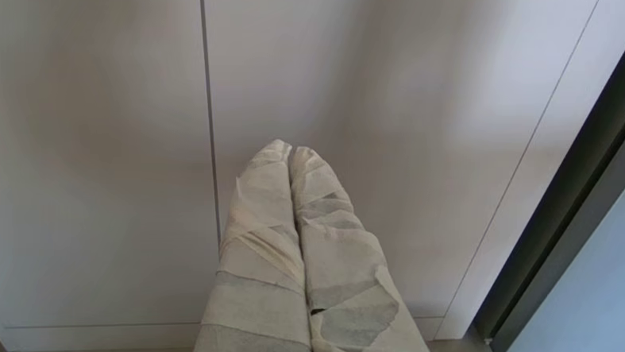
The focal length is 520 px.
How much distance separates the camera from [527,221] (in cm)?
93.5

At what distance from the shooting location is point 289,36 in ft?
2.05

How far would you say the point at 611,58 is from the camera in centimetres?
72.7

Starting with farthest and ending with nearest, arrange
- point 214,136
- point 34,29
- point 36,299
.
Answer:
1. point 36,299
2. point 214,136
3. point 34,29

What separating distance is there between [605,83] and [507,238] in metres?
0.32

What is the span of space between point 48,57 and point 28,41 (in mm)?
28

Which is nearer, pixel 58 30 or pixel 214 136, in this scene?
pixel 58 30

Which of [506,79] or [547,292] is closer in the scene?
[506,79]

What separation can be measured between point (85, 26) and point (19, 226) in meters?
0.38

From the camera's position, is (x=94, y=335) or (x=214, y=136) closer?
(x=214, y=136)

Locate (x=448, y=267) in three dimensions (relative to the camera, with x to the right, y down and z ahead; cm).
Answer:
(24.6, 17.0, 100.3)

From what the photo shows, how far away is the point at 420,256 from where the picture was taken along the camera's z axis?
0.97 meters

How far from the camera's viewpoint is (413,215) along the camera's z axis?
0.89 meters

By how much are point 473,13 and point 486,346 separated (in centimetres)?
79.2

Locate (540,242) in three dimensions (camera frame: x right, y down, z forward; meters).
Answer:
(0.391, 0.117, 0.963)

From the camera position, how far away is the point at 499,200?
88.8 cm

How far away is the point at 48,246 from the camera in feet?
2.64

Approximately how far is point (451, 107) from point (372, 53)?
15.1 cm

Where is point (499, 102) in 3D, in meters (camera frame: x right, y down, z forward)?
(0.249, -0.099, 0.746)

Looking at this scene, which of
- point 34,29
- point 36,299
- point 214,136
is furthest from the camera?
point 36,299

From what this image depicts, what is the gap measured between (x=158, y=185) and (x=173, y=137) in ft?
0.32

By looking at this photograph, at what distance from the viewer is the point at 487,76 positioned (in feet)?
2.34

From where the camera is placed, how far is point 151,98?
64.8 cm
